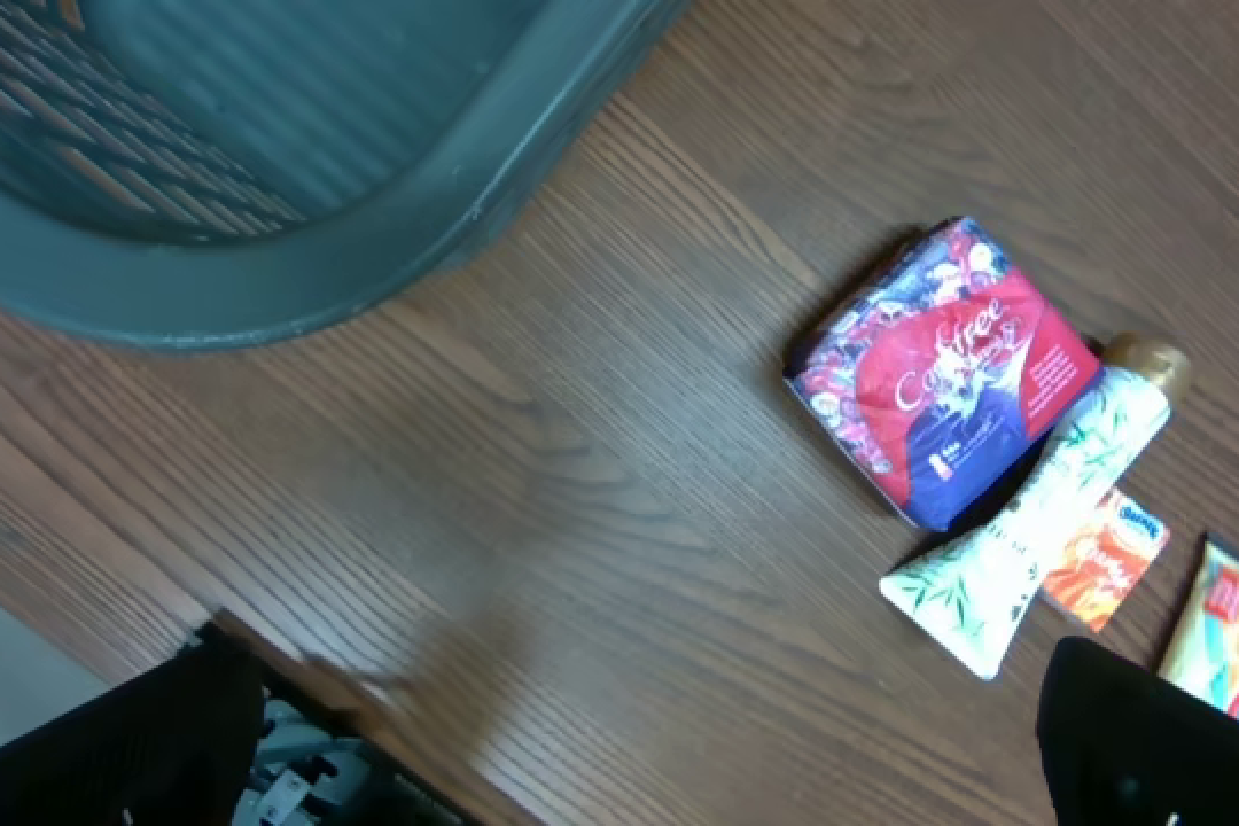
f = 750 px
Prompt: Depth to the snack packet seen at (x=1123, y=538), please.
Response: 0.426 m

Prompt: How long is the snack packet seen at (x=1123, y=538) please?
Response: 0.074 m

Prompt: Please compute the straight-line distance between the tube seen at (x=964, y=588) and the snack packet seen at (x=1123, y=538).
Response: 0.107 m

